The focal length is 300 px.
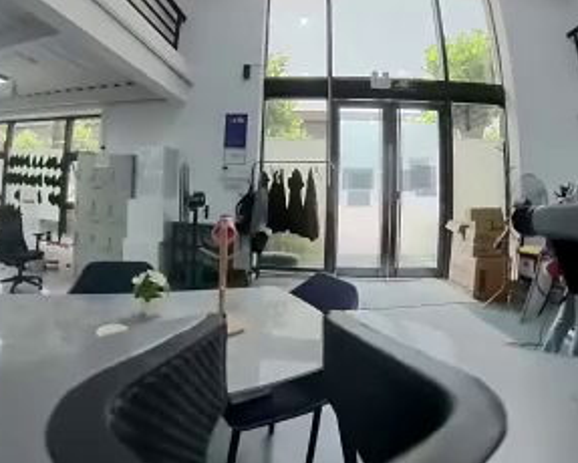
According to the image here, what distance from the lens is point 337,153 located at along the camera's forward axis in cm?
397.3

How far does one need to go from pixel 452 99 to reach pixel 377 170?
4.958ft

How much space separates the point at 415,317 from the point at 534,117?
3246 millimetres

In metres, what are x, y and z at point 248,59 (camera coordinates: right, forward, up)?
(-0.549, 3.638, 2.310)

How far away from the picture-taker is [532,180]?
328.6 cm

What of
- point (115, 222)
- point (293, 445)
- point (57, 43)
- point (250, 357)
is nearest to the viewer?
point (250, 357)

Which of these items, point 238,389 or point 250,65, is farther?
point 250,65

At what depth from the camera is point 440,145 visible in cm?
387.8

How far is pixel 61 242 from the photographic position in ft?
14.039

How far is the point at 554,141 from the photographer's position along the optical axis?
11.116ft

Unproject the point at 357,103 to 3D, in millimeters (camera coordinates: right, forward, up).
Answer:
(957, 3857, 1733)

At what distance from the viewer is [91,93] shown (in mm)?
3744

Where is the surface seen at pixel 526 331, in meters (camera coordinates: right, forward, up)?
(2.068, 2.328, -0.965)

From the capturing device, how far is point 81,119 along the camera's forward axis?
13.542ft

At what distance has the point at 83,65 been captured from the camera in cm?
294.0

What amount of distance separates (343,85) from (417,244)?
244.0cm

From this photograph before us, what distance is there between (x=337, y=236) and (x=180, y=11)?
390.1 cm

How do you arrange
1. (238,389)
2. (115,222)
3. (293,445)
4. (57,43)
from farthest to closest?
(115,222) > (57,43) > (293,445) > (238,389)

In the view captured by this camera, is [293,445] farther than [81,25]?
No

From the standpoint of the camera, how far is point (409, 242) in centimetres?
408.1

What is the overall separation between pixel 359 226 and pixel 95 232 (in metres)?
3.491

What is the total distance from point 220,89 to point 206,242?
204.6cm

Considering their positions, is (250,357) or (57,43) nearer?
(250,357)
